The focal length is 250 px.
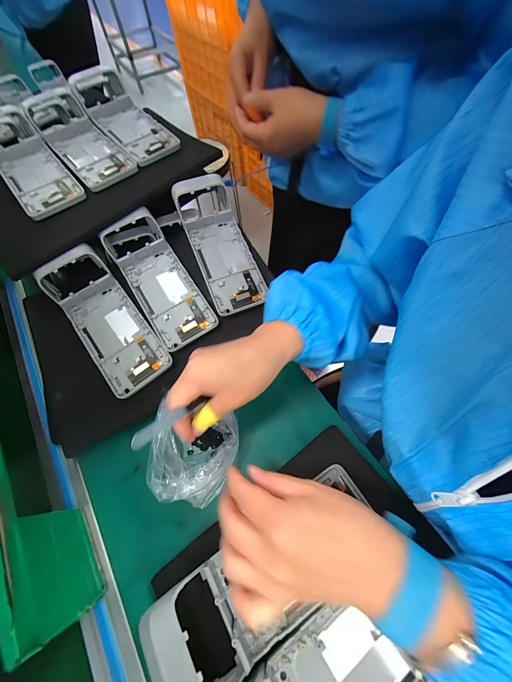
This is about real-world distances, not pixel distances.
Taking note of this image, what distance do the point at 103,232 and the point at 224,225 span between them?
17.4 cm

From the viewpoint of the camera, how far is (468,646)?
13.4 cm

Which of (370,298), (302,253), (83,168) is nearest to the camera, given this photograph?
(370,298)

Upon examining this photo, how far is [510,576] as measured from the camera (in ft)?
0.534

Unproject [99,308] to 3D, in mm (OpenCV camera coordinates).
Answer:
(-223, -46, 361)

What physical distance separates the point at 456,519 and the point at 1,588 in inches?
13.10

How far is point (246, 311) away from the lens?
36.4cm

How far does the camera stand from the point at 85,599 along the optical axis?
0.228 m

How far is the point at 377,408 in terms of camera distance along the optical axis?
0.360 m

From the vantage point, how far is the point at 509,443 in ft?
0.485

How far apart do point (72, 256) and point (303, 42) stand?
40.3 cm

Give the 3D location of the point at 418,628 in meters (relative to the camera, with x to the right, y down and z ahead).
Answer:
(0.092, 0.163, 0.143)

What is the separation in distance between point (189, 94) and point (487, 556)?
7.706ft

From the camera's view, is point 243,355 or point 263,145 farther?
point 263,145

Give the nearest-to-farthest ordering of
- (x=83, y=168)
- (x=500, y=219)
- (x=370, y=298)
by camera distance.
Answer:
(x=500, y=219) < (x=370, y=298) < (x=83, y=168)

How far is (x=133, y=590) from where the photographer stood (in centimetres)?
26.1

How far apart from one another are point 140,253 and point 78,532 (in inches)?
13.87

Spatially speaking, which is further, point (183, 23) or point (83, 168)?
point (183, 23)

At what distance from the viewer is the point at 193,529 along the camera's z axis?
0.274m

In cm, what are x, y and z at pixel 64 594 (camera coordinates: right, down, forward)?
(-16.3, 21.5, 21.5)

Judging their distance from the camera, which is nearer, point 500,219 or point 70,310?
point 500,219

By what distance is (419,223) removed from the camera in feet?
0.583

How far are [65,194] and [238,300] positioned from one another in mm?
296
